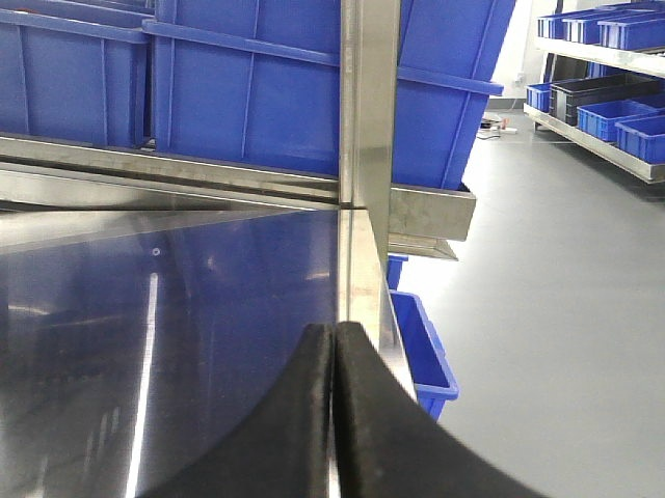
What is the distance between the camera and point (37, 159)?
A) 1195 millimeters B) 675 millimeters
B
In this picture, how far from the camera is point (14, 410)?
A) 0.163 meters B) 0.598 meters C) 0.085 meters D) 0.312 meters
D
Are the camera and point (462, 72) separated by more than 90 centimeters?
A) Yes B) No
B
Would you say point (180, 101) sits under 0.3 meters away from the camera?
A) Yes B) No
B
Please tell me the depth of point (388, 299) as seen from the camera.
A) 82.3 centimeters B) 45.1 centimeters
B
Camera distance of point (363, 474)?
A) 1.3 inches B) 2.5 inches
B
